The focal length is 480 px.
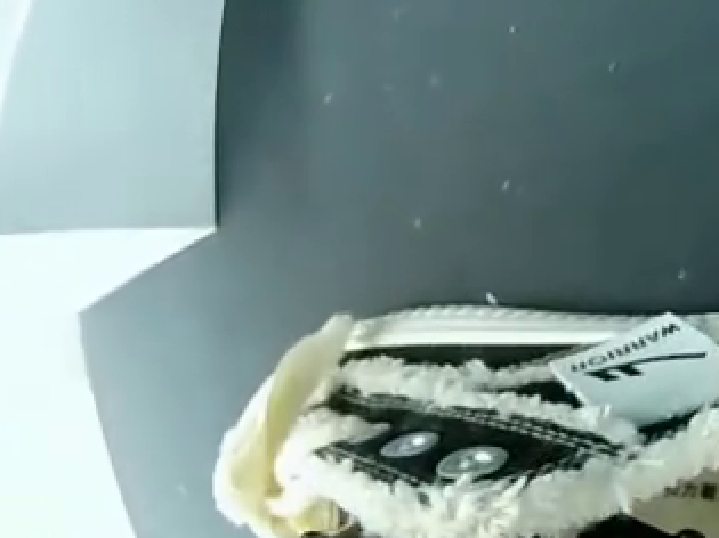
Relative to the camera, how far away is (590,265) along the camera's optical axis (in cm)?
13.6

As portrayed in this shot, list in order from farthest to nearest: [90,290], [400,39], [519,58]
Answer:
[90,290] > [400,39] > [519,58]

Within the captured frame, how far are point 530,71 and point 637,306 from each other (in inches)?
3.45

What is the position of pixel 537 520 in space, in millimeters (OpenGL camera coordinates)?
(26, -39, -63)

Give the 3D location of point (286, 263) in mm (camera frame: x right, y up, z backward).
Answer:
(-36, 3, -235)

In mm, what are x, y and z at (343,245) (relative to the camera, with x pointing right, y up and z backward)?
(-7, 10, -208)

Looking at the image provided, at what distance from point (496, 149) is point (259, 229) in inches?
5.40

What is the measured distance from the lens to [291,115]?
0.773 feet

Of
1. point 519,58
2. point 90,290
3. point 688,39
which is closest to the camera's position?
point 688,39

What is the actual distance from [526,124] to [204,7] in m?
0.25

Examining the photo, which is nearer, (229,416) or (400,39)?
(400,39)

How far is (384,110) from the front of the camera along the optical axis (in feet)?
0.63

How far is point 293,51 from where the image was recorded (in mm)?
237

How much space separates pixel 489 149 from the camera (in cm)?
16.1

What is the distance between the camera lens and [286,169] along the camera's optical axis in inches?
9.29

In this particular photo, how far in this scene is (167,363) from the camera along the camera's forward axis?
34.1cm

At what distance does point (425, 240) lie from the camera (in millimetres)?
179

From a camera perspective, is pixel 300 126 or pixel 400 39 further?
pixel 300 126

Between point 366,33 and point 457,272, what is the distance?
11.9 centimetres

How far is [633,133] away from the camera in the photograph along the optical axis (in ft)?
0.41

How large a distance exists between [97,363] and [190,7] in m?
0.39

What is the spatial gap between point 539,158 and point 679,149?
0.05m

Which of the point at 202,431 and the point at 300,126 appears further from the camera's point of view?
the point at 202,431
